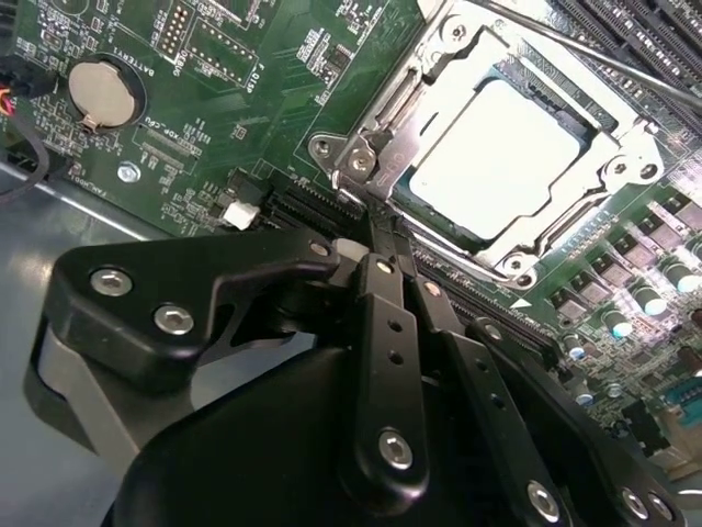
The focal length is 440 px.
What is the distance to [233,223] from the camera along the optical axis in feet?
0.469

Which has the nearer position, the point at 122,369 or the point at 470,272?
the point at 122,369

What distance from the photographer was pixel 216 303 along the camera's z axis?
0.084 metres

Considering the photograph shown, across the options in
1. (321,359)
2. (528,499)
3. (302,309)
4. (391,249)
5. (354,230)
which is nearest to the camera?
(528,499)

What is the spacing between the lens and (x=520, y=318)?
0.183m

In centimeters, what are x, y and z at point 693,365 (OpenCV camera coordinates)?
(14.6, 4.4, 18.2)

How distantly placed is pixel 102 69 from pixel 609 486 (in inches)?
6.42

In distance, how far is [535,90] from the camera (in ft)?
0.423

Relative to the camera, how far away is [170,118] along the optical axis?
142 mm

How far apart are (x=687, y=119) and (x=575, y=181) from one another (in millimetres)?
37

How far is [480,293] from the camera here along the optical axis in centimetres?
17.6

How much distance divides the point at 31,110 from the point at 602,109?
18.3cm

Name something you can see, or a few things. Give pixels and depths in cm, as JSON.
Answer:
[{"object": "thin metal locking lever", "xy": [437, 240], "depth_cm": 16.0}, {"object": "coin battery", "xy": [98, 93], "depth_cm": 13.3}, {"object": "cpu cover", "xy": [615, 177], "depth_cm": 14.0}]

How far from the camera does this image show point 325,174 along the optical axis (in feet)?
0.494

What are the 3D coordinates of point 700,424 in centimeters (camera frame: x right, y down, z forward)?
(16.0, 7.4, 19.6)

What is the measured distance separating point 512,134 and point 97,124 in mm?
130

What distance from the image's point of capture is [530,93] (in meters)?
0.129

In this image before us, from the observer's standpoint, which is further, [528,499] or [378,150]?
[378,150]
